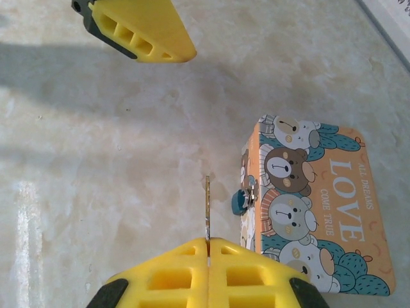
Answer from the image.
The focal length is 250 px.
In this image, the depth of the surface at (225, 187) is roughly 31.6cm.
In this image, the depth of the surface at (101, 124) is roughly 32.3cm.
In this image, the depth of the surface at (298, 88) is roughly 40.5cm.
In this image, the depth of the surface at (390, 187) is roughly 35.6cm.
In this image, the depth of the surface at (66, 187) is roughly 28.4cm.
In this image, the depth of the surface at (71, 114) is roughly 32.2cm.
